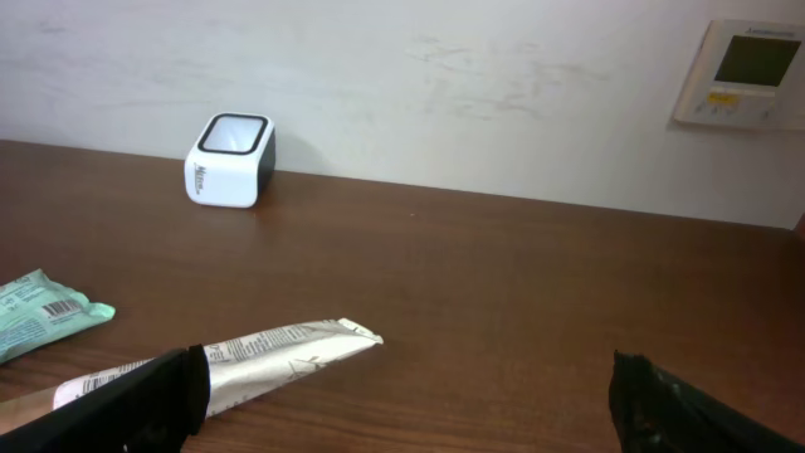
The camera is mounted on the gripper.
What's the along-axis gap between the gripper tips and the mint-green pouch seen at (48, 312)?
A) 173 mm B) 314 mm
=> A)
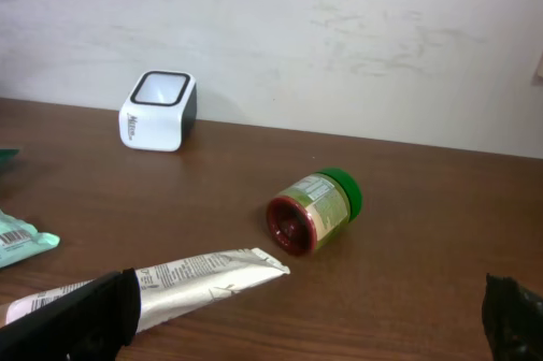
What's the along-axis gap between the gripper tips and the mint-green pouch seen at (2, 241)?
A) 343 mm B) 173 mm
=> B)
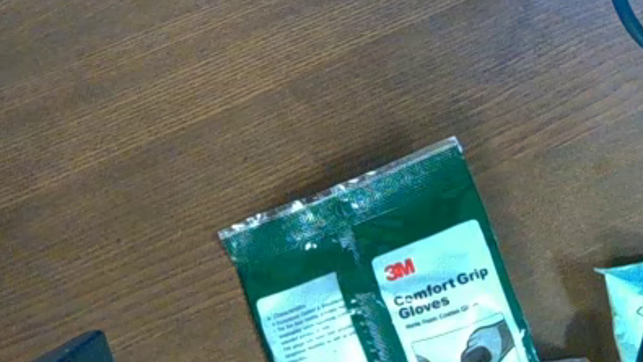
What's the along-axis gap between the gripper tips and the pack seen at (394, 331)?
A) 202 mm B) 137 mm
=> B)
